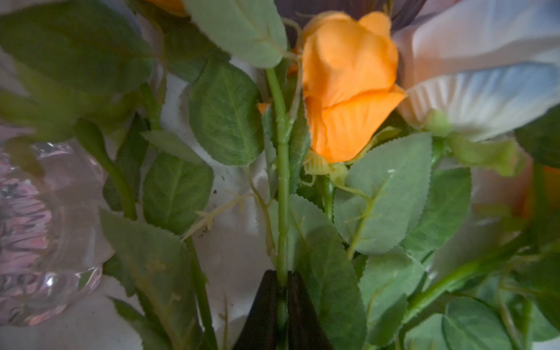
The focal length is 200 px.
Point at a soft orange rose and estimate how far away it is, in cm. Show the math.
Pixel: (349, 85)
Endpoints: (303, 92), (396, 78)
Apparent size = √((396 - 303)² + (92 - 78)²) = 94 px
Actual size ≈ 3.7 cm
Depth = focal length · actual size / apparent size = 200 · 3.7 / 94 = 7.9 cm
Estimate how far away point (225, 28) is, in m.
0.071
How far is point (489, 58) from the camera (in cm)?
7.0
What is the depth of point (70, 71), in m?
0.070
